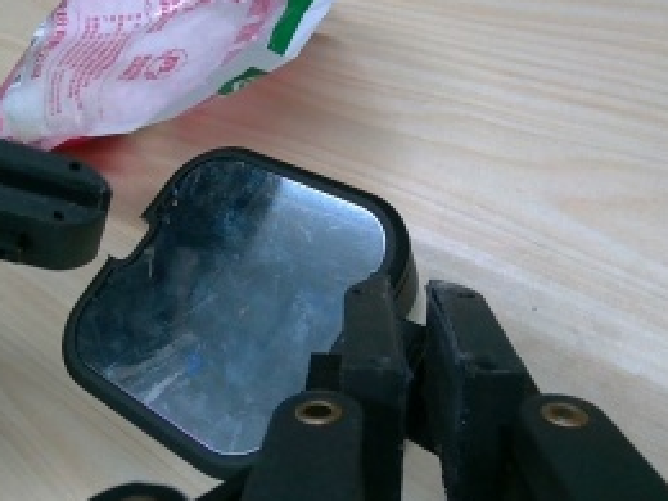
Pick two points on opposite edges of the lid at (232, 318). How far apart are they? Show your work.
True size ≈ 6.4 cm
Opposite edges: (148, 432), (335, 183)
Apparent size = √((335 - 148)² + (432 - 183)²) = 311 px
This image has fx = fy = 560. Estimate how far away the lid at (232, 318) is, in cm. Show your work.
Distance from the camera = focal length · true size / apparent size = 560 · 6.4 / 311 = 11.5 cm
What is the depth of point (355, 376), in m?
0.073
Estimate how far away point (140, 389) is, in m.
0.112
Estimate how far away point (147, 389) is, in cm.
11.2
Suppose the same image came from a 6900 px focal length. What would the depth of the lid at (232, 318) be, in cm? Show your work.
Distance from the camera = focal length · true size / apparent size = 6900 · 6.4 / 311 = 142.0 cm
